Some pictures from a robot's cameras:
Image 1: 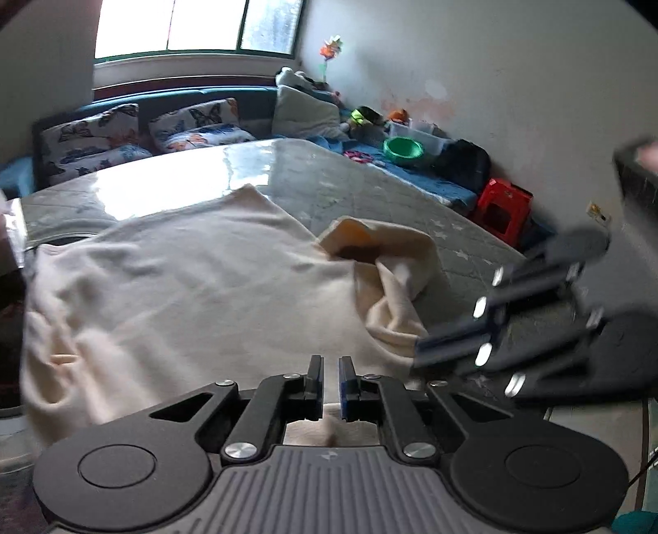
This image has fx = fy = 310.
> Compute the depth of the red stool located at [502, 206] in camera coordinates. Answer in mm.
1563 millimetres from the camera.
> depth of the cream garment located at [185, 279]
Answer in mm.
Roughly 234 millimetres from the viewpoint.
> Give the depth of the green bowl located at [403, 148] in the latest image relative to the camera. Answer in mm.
I'd estimate 1833 millimetres.
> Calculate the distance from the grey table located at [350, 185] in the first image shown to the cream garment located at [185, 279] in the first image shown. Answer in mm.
roughly 335 millimetres
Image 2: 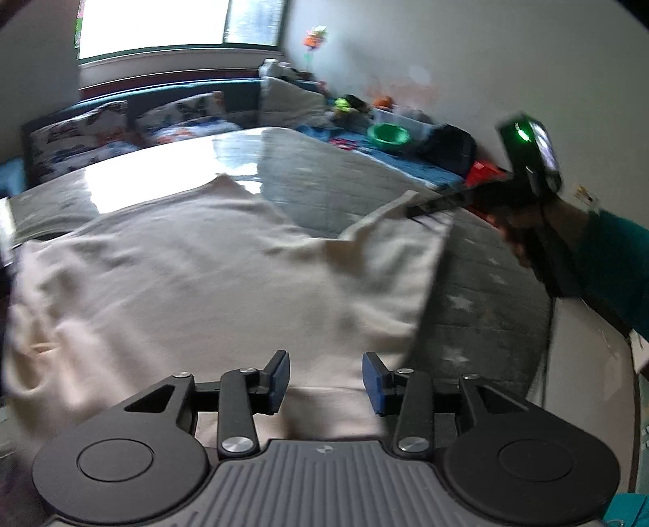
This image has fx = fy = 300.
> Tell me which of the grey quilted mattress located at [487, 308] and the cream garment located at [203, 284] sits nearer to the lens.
That's the cream garment.
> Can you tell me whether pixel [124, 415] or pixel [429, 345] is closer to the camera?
pixel [124, 415]
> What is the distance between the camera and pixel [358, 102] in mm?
Maybe 1991 millimetres.
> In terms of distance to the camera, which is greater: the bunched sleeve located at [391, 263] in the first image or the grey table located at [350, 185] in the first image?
The grey table is farther.
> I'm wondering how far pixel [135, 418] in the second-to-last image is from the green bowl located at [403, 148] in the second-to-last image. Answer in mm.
Around 2086 millimetres, point to point.
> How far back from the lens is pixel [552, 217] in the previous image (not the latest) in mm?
1568 millimetres from the camera.
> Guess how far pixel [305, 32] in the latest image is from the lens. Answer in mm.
The camera is 2145 millimetres from pixel [305, 32] in the latest image.
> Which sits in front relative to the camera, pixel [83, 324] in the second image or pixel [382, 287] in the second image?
The nearer one is pixel [83, 324] in the second image.
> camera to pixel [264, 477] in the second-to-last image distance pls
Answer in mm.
Maybe 51 millimetres.
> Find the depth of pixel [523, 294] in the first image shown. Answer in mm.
I'd estimate 152 millimetres.
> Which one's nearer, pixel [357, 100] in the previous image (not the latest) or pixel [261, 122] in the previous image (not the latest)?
I'd say pixel [261, 122] in the previous image (not the latest).
